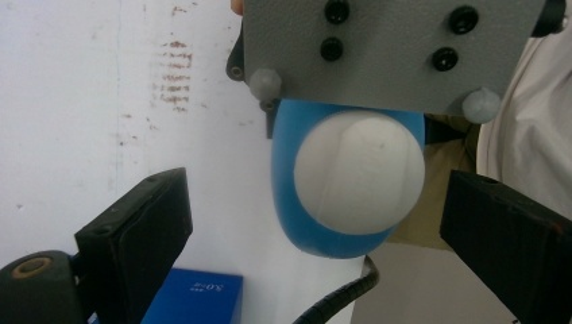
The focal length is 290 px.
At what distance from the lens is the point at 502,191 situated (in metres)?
0.082

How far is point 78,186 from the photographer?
0.336m

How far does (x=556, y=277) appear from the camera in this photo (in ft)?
0.205

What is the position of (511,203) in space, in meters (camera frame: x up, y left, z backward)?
(-0.010, -0.058, -0.074)

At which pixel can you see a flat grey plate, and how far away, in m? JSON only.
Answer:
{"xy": [398, 46], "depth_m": 0.079}

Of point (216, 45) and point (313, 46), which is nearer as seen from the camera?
point (313, 46)

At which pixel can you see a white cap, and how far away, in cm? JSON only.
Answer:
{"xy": [359, 173], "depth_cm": 8.6}

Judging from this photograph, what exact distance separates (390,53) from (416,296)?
1.201 meters

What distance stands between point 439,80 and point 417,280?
3.779 feet

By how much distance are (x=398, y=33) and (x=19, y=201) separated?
44.0cm

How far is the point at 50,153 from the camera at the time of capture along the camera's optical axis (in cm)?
32.8

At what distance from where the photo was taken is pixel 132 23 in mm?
301

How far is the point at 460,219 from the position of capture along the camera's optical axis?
0.092 meters

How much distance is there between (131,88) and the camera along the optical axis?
0.313m

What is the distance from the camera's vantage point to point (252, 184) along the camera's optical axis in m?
0.331

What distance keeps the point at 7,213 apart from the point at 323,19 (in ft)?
1.456

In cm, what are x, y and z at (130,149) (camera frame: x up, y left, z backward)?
(1.5, 17.4, -32.6)

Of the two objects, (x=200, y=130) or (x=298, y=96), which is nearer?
(x=298, y=96)

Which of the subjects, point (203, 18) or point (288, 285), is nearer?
point (203, 18)
